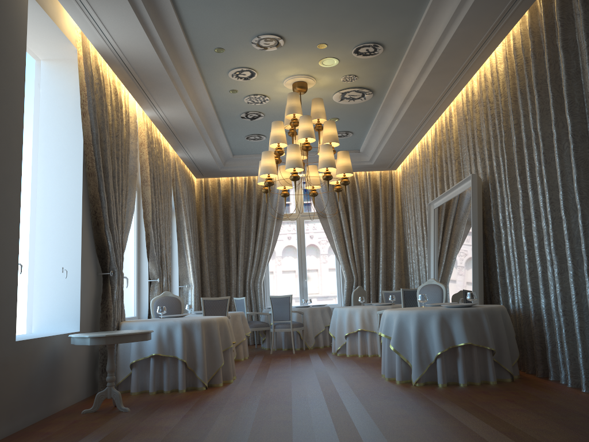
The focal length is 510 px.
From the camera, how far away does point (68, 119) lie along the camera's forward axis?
615cm

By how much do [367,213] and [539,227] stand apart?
690 cm

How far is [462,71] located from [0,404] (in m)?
6.68

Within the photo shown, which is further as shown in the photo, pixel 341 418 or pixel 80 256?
pixel 80 256

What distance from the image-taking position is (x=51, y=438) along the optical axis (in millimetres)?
4090

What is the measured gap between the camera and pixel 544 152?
558 centimetres

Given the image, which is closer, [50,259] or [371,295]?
[50,259]

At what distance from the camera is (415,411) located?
4.45 m

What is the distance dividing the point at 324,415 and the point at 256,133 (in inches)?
266

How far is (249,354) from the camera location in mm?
9804

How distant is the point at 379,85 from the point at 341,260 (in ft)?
16.7

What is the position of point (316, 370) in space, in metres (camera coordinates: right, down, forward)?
(0.31, 2.13, 7.28)

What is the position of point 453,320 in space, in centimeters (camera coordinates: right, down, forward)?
(178, 111, 570)

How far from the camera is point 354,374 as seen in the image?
6693 mm

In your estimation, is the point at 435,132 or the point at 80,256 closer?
the point at 80,256

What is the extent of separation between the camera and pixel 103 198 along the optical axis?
6.22 meters

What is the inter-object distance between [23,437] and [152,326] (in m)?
2.04

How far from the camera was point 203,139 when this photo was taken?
966 cm

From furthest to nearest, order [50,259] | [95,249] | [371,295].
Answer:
[371,295] → [95,249] → [50,259]

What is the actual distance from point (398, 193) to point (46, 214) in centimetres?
878

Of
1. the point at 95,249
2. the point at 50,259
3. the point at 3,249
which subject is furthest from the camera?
the point at 95,249

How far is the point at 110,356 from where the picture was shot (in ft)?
17.1

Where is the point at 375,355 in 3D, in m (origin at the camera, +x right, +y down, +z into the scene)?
(1.38, 2.30, 8.69)
